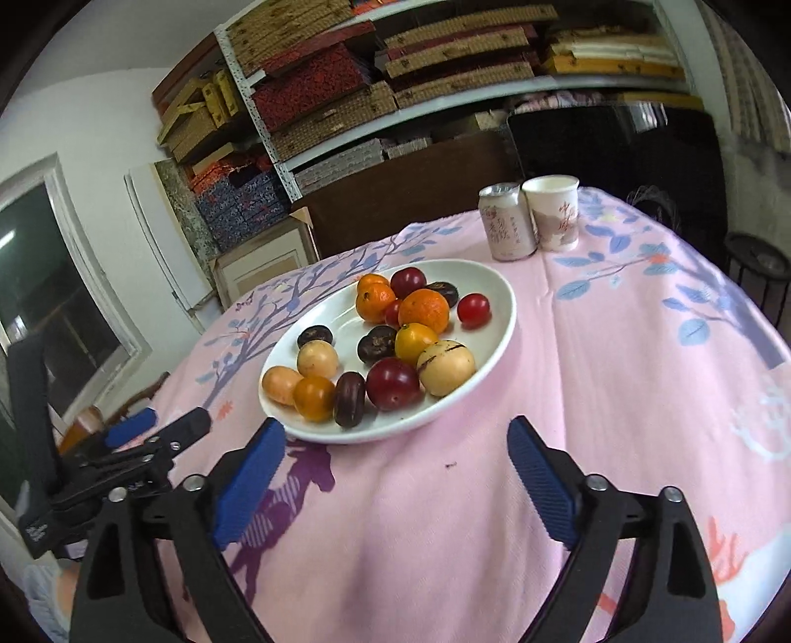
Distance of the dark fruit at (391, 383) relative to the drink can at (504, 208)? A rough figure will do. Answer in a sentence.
Taking depth into account, the drink can at (504, 208) and the dark fruit at (391, 383) are 25 centimeters apart.
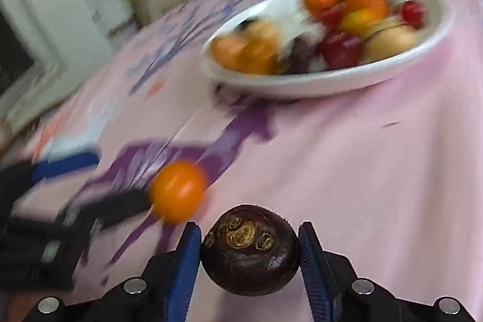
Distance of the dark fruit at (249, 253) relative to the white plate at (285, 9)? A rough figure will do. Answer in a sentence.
Taking depth into account, the white plate at (285, 9) and the dark fruit at (249, 253) are 34 centimeters apart.
